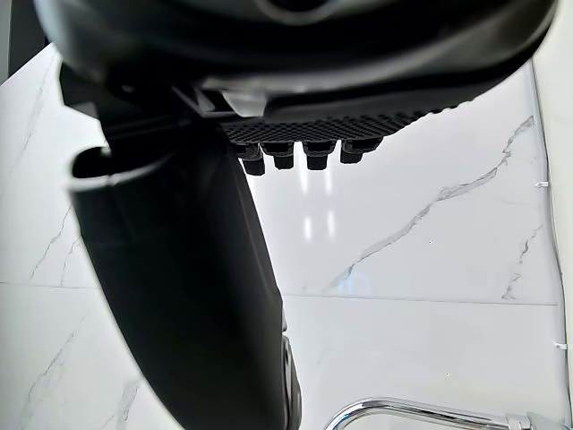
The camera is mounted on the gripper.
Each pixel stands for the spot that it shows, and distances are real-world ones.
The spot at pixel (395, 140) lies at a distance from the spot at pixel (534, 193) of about 20 cm.
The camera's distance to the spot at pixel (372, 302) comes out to 45 cm.
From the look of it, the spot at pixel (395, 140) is 44 cm from the camera.
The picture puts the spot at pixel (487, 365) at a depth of 37 cm.
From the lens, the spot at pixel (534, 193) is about 36 cm away.
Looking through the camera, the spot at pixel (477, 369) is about 37 cm away.
